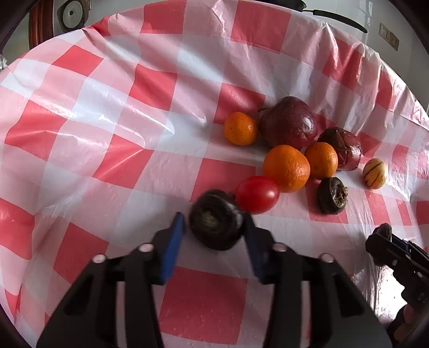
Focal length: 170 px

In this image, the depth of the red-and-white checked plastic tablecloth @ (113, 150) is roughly 5.8 inches.
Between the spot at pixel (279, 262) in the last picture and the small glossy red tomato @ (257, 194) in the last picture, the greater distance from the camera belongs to the small glossy red tomato @ (257, 194) in the last picture.
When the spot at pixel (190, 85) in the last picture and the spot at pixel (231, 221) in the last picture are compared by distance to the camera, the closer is the spot at pixel (231, 221) in the last picture.
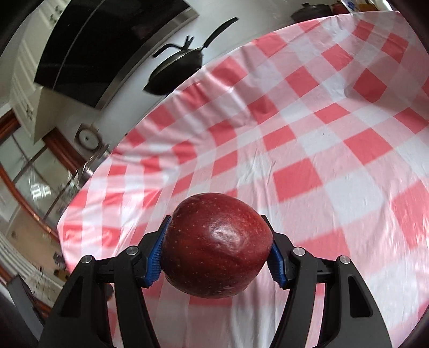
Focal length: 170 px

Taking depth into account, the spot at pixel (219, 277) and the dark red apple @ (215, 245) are 0.7 inches apart.
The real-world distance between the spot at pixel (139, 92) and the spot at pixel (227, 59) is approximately 33.0 inches.
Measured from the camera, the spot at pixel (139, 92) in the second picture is 34.2 inches away.
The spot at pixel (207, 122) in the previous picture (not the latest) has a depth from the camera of 7.8 inches.
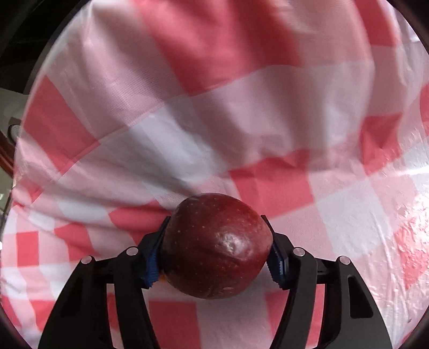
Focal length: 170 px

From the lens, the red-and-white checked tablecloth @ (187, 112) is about 3.6 inches away.
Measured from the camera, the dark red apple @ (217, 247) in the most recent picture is 2.8 inches away.
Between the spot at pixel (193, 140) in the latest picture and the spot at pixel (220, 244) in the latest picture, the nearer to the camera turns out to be the spot at pixel (220, 244) in the latest picture.
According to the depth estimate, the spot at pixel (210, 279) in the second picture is 2.8 inches from the camera.
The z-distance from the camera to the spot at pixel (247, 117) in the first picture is 6.6 inches.
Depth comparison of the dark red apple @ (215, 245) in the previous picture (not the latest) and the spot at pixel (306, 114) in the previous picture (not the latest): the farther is the spot at pixel (306, 114) in the previous picture (not the latest).
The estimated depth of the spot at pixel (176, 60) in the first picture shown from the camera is 6.1 inches.
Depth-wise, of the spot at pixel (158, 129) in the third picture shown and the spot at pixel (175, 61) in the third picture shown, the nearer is the spot at pixel (175, 61) in the third picture shown.
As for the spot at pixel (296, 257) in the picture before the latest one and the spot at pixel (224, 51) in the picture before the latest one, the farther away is the spot at pixel (224, 51) in the picture before the latest one.
